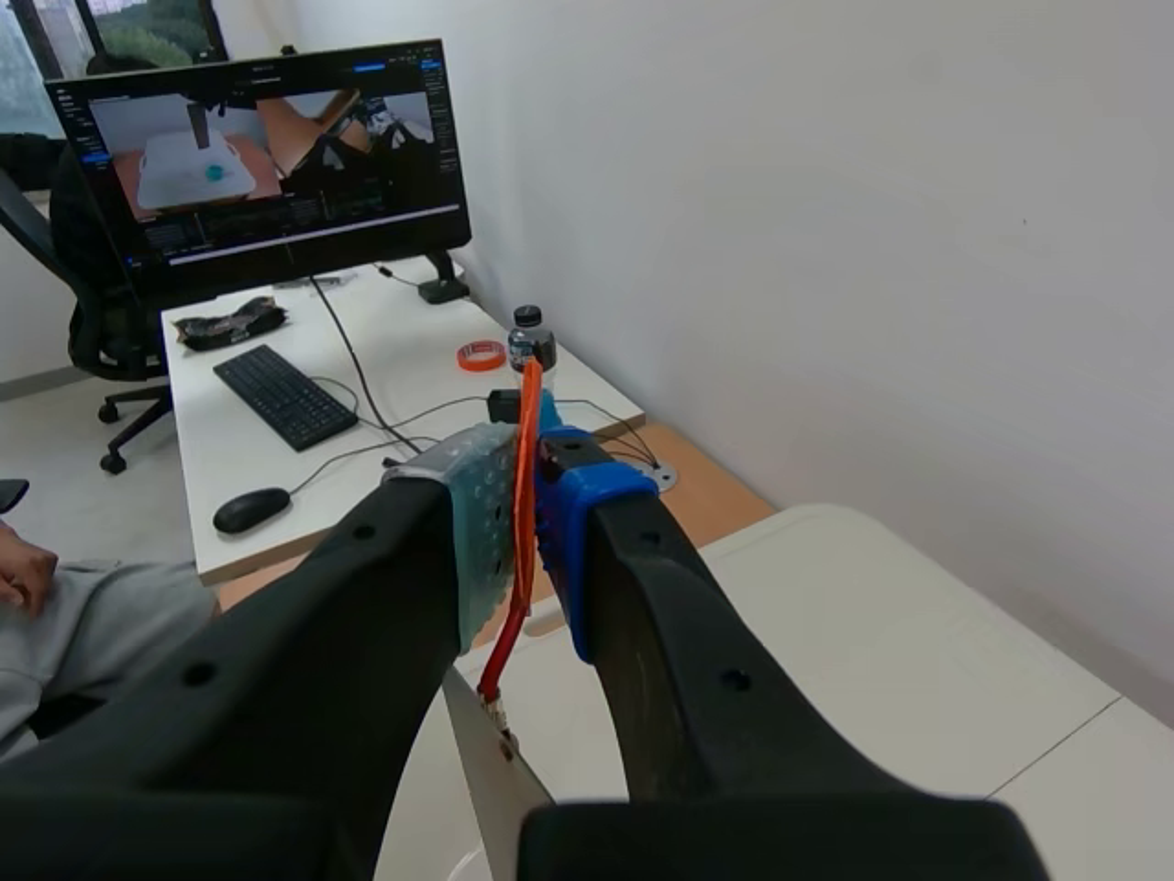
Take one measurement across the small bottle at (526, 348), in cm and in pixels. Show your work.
Actual size ≈ 6.9 cm
Endpoints: (509, 348), (556, 348)
Size in the image = 556 - 509 = 47 px
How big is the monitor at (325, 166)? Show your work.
Actual size ≈ 60.9 cm
Endpoints: (93, 192), (458, 152)
Size in the image = √((458 - 93)² + (192 - 152)²) = 367 px
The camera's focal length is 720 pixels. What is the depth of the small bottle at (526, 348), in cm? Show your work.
Depth = focal length × actual size / size in the image = 720 × 6.9 / 47 = 105.7 cm
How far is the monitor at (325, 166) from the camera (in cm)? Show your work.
Depth = focal length × actual size / size in the image = 720 × 60.9 / 367 = 119.5 cm
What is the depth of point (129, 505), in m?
2.313
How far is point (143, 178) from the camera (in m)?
1.167
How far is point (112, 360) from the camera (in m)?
2.638
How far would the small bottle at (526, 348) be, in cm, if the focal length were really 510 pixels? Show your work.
Depth = focal length × actual size / size in the image = 510 × 6.9 / 47 = 74.9 cm
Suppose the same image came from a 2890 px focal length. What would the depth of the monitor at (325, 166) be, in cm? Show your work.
Depth = focal length × actual size / size in the image = 2890 × 60.9 / 367 = 479.6 cm
